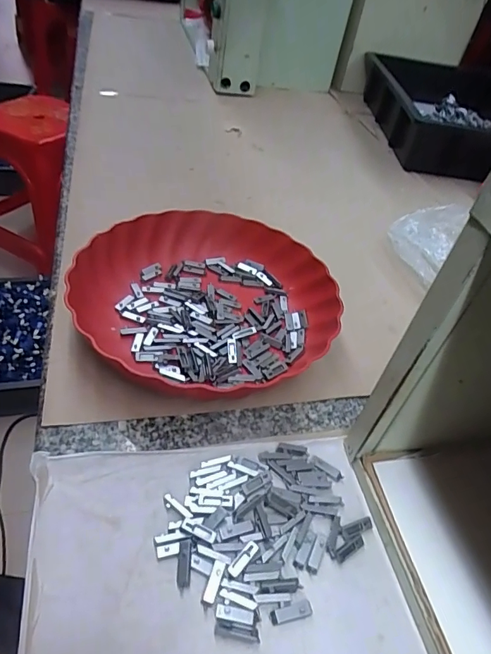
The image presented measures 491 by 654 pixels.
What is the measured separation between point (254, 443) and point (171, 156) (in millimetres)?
974

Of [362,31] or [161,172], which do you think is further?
[161,172]

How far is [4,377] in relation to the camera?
109.8 centimetres

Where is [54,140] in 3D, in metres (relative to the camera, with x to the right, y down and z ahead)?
(-0.511, -0.499, 1.173)

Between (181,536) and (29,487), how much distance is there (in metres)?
0.853

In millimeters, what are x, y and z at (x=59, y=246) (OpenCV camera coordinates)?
(-212, -92, 500)

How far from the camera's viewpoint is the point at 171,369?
380 mm

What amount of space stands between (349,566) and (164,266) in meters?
0.339

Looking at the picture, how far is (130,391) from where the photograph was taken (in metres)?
0.365

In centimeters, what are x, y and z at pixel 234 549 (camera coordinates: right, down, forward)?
(-0.7, 14.5, 28.7)

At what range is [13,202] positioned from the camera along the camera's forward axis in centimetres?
161.8

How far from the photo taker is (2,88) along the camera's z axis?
207.0 centimetres

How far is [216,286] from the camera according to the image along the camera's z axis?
47.3 cm

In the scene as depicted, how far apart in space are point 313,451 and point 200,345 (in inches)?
5.40

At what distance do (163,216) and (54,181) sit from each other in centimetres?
109.0

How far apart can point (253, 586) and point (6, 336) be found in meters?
1.086

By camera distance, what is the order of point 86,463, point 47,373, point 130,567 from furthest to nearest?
point 47,373 > point 86,463 > point 130,567

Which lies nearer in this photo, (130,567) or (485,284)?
(485,284)

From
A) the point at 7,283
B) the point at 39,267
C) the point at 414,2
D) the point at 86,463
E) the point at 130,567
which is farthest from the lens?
the point at 39,267

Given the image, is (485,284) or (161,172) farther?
(161,172)

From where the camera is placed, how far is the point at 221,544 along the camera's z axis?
28.8cm

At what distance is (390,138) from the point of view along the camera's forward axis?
805 millimetres

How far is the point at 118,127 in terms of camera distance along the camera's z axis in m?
1.057
